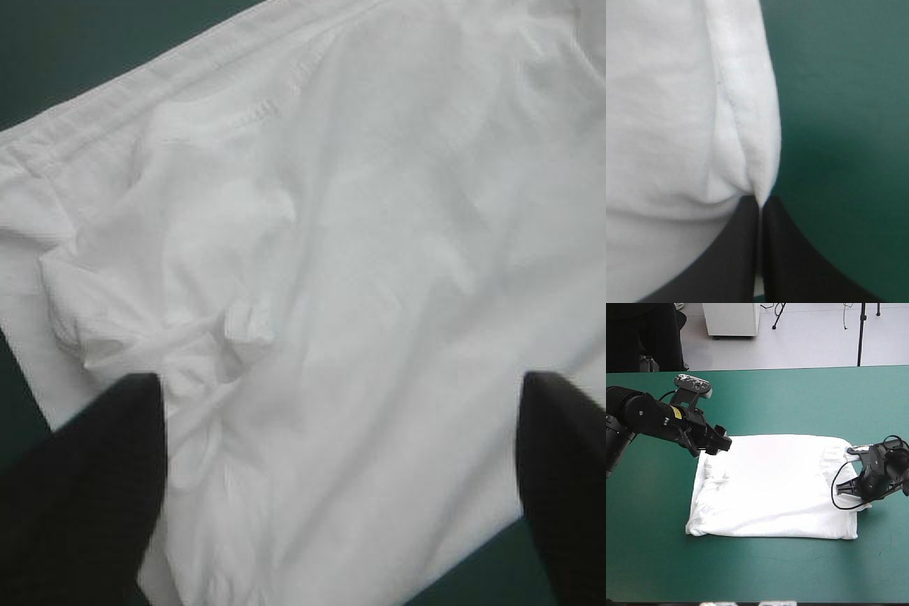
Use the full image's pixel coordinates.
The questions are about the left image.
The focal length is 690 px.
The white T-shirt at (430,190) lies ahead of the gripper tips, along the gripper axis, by twenty-seven centimetres.
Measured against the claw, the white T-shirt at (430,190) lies right.
